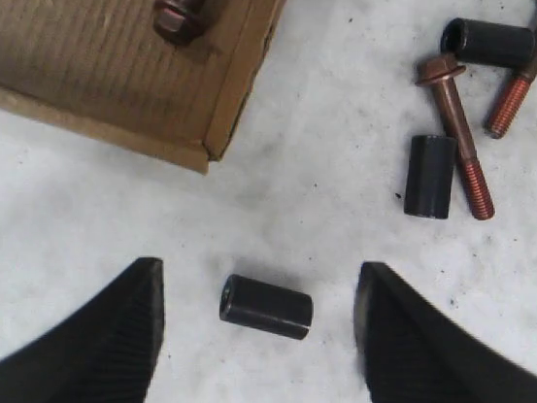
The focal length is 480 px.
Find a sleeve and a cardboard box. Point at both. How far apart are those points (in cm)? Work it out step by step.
Sleeve: pixel (266, 307), depth ≈ 17.7 cm
Cardboard box: pixel (62, 49), depth ≈ 17.4 cm
Offset across the image ≈ 11.9 cm
Depth offset = 17.7 − 17.4 = 0.3 cm
Straight-line distance = √(offset across the image² + depth offset²) = √(11.9² + 0.3²) = 11.9 cm
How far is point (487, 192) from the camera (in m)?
0.21
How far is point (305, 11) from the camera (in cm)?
19.3
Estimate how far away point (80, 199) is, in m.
0.18
